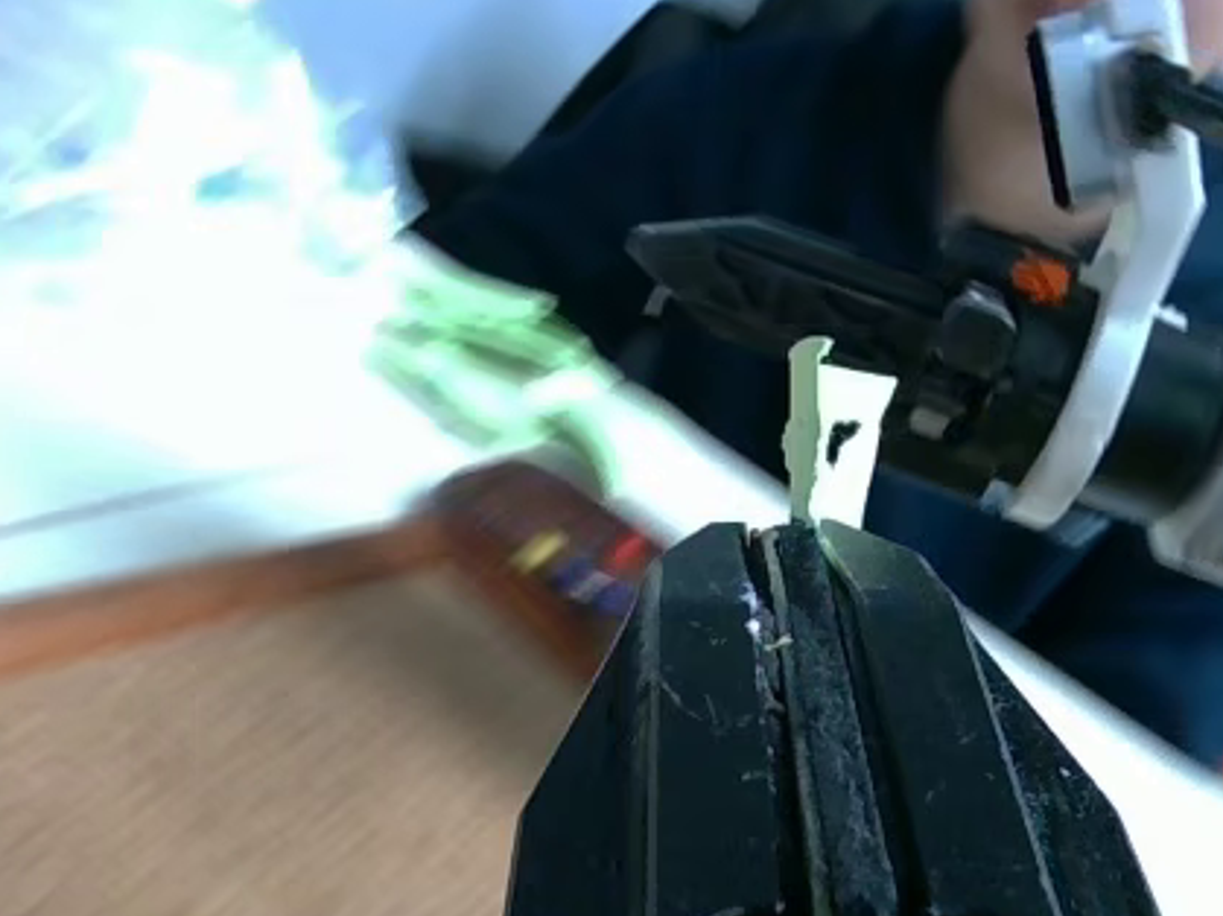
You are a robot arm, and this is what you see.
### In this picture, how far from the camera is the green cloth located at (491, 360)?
550 mm

